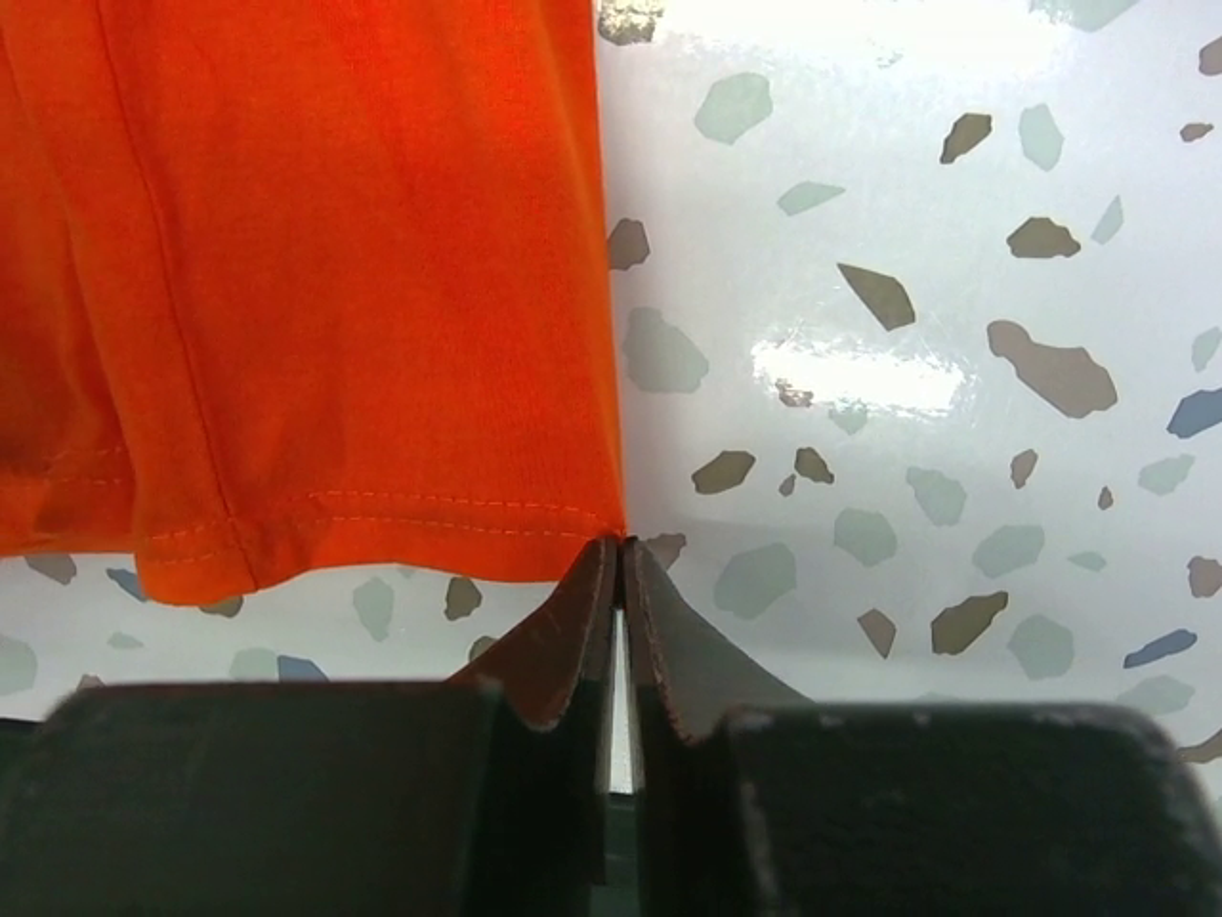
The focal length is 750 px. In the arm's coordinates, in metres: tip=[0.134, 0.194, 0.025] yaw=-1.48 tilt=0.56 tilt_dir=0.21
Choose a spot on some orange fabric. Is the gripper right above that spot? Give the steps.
Orange fabric: at (308, 314)
Going straight down, the gripper lands at: (624, 534)
Error right in the image ≈ -0.062 m
Error up in the image ≈ 0.047 m
Image right, in the arm's axes = (cos(yaw), sin(yaw)) = (cos(-1.48), sin(-1.48)) = (0.091, -0.996)
Image up, in the arm's axes = (-sin(yaw), cos(yaw)) = (0.996, 0.091)
Move = error right · image right + error up · image up = -0.062 · (0.091, -0.996) + 0.047 · (0.996, 0.091) = (0.041, 0.066) m
Target = tip + move = (0.134, 0.194) + (0.041, 0.066) = (0.175, 0.260) m
Distance to move = √(0.041² + 0.066²) = 0.078 m
Lined up (within 0.02 m)? 0.078 ≥ 0.02, so no
